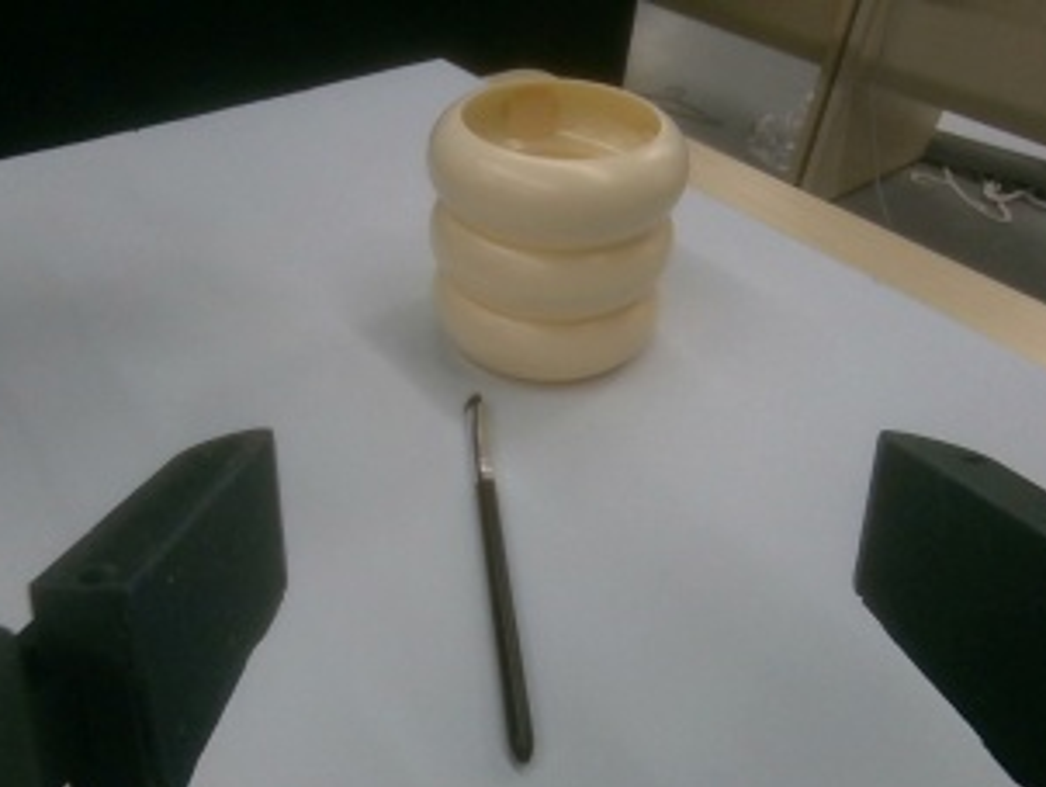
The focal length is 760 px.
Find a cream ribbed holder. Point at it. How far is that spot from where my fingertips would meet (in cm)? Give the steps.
Where the fingertips would meet: pixel (560, 460), depth ~ 11.2 cm
Cream ribbed holder: pixel (514, 299), depth ~ 29.7 cm
Ahead = object depth - fingertip depth = 29.7 - 11.2 = 18.5 cm
Right of the fingertips ~ -0.3 cm
Down from the fingertips ~ -5.2 cm
Total distance = sqrt(ahead**2 + right**2 + down**2) = sqrt(18.5**2 + (-0.3)**2 + (-5.2)**2) = 19.2 cm
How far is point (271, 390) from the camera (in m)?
0.319
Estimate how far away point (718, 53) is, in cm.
251.2
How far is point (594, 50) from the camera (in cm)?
133.6
